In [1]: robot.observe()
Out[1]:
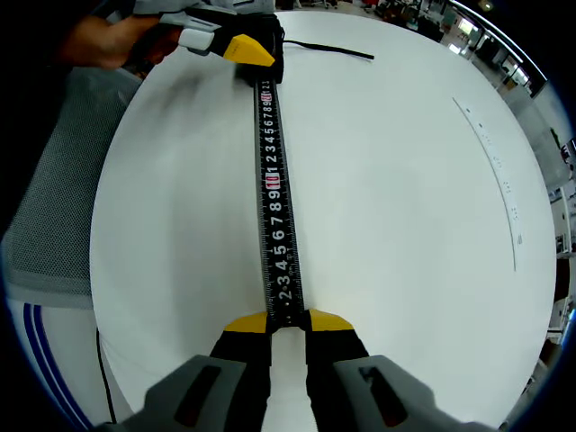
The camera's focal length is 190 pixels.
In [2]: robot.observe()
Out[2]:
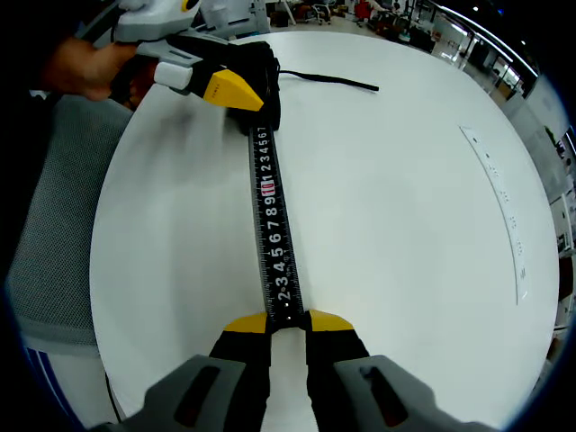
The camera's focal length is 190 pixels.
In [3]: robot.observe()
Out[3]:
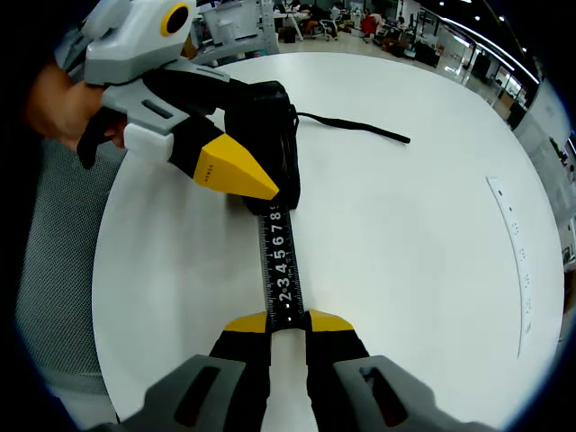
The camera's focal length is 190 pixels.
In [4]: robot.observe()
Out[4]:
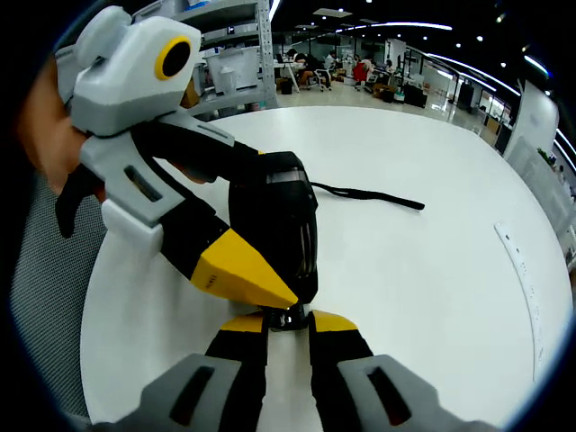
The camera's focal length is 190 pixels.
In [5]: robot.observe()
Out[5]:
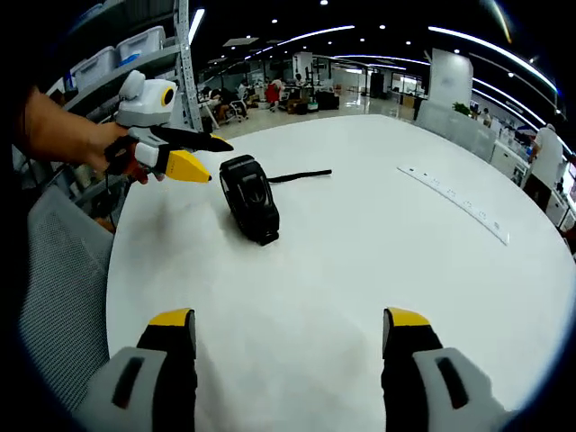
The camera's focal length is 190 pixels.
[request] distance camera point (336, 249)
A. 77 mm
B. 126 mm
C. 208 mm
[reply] C
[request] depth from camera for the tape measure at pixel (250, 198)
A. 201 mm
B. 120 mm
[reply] A
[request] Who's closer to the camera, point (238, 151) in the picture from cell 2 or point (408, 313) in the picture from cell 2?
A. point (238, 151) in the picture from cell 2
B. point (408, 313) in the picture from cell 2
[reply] B
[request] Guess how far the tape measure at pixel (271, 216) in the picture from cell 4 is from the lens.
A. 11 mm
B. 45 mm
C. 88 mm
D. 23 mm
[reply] C
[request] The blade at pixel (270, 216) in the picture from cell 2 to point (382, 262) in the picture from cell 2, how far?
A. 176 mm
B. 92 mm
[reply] B
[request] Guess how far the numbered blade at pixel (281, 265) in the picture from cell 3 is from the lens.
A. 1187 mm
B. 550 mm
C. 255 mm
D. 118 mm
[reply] D
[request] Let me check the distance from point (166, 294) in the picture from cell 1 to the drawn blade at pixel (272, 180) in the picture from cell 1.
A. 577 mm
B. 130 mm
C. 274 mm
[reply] B
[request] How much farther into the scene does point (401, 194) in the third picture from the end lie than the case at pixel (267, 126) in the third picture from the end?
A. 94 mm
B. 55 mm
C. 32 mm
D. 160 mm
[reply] B
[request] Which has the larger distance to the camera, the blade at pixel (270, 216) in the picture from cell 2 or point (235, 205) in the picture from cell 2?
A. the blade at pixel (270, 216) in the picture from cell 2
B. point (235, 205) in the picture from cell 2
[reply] B
